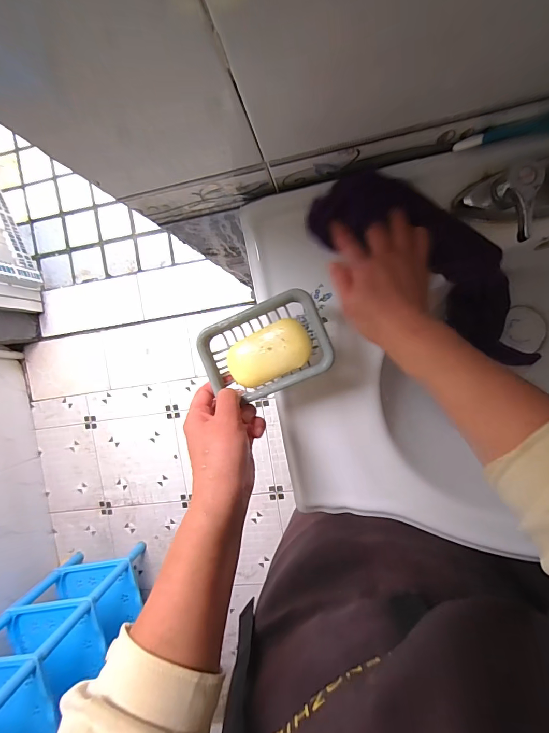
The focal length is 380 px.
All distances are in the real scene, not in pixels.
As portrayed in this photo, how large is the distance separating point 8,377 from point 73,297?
32.2cm

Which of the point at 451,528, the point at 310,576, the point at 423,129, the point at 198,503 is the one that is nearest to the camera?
the point at 198,503

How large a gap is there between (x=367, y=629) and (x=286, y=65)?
56.6 cm

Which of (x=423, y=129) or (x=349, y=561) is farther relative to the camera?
(x=349, y=561)

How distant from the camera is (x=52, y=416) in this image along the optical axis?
128.9 centimetres

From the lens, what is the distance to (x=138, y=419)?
50.38 inches

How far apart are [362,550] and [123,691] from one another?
0.329 metres

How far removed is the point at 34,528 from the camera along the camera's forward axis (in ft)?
4.181

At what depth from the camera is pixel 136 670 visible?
10.02 inches

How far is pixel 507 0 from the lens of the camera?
1.091 ft

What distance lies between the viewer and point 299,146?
1.446ft

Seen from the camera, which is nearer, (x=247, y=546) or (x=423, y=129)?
(x=423, y=129)

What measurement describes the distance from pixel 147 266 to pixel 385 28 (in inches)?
38.81

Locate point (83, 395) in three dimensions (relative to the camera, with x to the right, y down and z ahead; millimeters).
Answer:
(-649, 98, 1290)

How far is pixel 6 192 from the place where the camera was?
46.30 inches

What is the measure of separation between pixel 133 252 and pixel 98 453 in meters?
0.680

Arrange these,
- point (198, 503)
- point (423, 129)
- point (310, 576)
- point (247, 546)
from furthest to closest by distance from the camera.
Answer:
point (247, 546)
point (310, 576)
point (423, 129)
point (198, 503)

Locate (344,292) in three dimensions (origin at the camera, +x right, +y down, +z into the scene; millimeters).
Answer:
(67, -71, 367)

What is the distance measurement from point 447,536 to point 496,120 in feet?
1.279

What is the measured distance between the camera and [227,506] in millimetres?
298

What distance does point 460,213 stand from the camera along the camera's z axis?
371 millimetres

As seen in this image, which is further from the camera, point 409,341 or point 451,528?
point 451,528

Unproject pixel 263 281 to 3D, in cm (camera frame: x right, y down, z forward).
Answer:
(-1.2, -9.1, 40.8)
